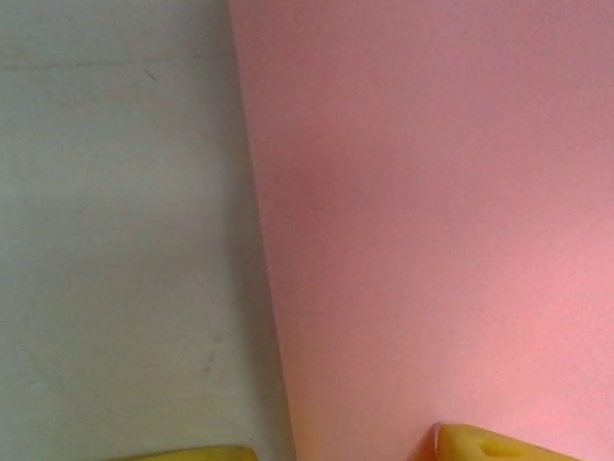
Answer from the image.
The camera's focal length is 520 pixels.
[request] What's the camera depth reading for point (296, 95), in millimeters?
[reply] 72 millimetres.
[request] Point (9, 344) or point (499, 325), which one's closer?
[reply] Point (9, 344).
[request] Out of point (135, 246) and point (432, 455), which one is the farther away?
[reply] Point (432, 455).
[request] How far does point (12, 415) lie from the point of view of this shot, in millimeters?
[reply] 74 millimetres.
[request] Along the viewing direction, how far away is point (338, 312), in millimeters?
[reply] 83 millimetres.
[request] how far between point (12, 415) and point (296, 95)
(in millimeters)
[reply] 61 millimetres.
